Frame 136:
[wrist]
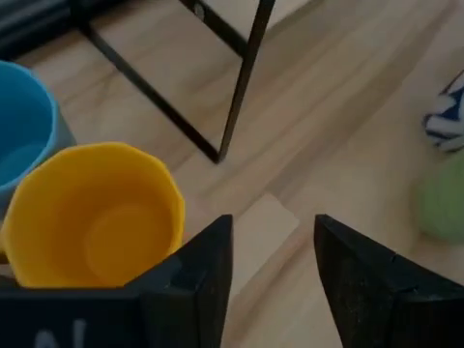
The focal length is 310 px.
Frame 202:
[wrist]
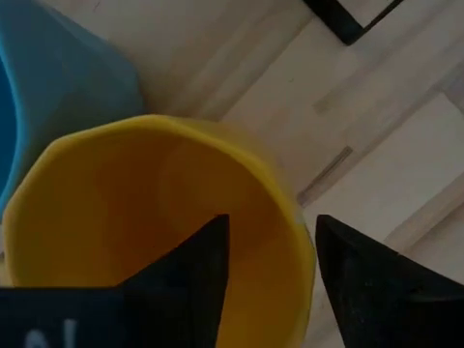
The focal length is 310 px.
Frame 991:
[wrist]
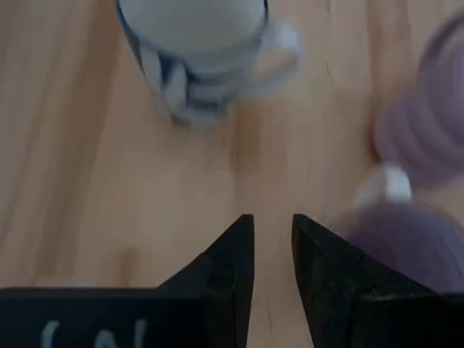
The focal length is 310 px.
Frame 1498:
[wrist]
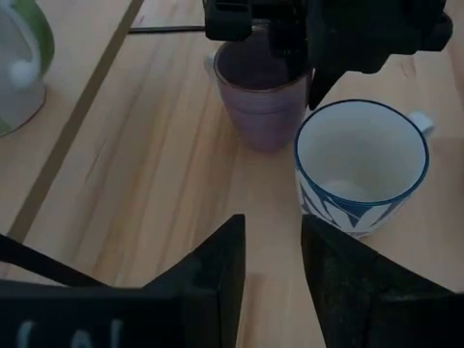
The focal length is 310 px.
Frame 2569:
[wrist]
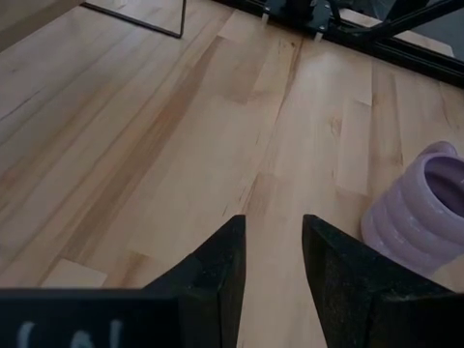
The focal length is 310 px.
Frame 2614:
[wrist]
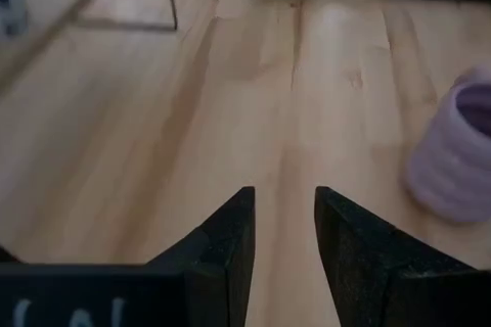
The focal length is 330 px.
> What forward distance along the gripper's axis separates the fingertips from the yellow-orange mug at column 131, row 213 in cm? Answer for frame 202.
That'd be 3.4 centimeters.
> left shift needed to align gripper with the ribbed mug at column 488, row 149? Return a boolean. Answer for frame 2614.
False
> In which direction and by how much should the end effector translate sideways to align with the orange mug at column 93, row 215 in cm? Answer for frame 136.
I'd say 12.9 centimeters to the left.
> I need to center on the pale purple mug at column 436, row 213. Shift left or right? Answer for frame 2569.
Right, that's it.
